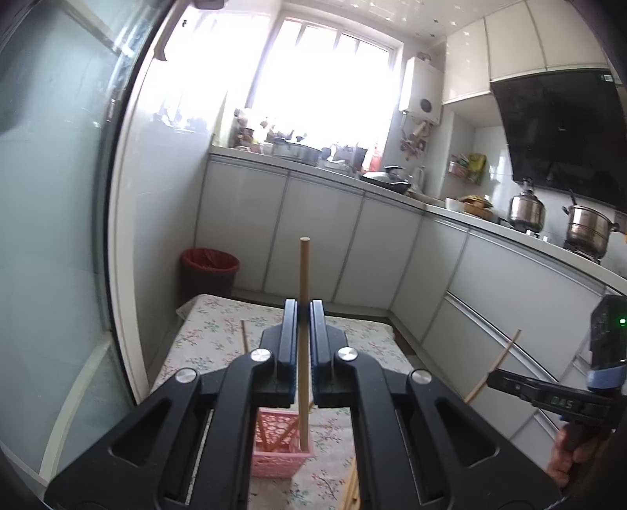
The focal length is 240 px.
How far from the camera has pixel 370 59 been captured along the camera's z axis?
4.973 ft

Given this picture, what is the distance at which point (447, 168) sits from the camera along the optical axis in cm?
145.0

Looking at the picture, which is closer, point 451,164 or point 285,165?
point 285,165

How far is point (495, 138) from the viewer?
1215mm

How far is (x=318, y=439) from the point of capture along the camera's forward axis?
0.311 m

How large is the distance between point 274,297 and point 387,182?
90.2cm

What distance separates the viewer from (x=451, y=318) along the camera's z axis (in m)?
0.914

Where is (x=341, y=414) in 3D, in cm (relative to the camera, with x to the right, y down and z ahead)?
(7.3, 32.0, 37.7)

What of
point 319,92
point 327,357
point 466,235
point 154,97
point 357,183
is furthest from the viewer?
point 319,92

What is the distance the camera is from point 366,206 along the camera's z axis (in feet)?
3.956

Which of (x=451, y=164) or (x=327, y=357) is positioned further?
(x=451, y=164)

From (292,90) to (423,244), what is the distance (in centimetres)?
142.7

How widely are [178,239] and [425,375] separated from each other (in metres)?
0.977

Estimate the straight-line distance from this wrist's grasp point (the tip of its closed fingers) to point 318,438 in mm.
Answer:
344

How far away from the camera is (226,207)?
110.3 cm

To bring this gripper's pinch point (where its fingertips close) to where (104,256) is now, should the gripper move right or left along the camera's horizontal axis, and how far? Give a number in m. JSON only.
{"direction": "left", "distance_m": 0.237}

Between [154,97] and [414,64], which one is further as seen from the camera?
[414,64]

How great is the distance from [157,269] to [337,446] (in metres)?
0.712

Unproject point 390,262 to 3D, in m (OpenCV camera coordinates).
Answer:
(0.502, 0.089, 1.325)

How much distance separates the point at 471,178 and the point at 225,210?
165.2 cm

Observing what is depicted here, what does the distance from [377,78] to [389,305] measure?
176.7 cm

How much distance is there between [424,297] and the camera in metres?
1.139

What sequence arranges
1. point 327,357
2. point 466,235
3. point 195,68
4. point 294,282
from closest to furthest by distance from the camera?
point 327,357
point 195,68
point 466,235
point 294,282

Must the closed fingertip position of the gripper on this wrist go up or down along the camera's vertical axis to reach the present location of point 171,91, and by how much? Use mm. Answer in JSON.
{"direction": "up", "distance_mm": 418}

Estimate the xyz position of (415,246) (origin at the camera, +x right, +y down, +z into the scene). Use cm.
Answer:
(65.8, -0.2, 130.6)

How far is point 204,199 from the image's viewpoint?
1.075 m

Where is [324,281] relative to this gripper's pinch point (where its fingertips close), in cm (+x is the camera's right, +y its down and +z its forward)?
(11.8, 15.2, 116.3)
